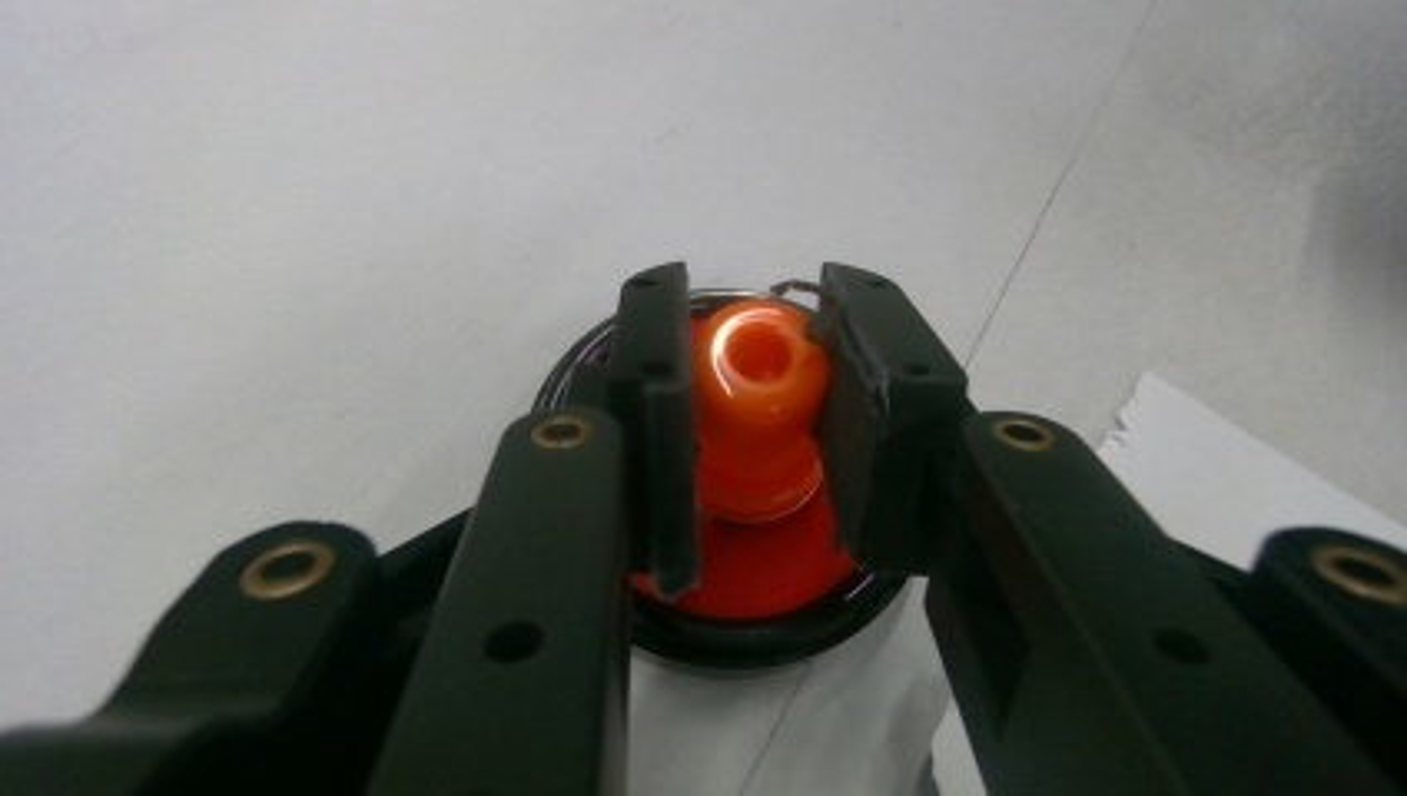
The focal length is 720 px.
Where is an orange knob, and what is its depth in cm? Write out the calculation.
Pixel: (758, 366)
Edges: (761, 300), (761, 519)
Apparent size = 519 - 300 = 219 px
Physical size ~ 3.2 cm
Depth = focal length * physical size / apparent size = 720 * 3.2 / 219 = 10.5 cm
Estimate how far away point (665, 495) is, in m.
0.08
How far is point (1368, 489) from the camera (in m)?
0.14
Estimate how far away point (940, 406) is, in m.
0.08
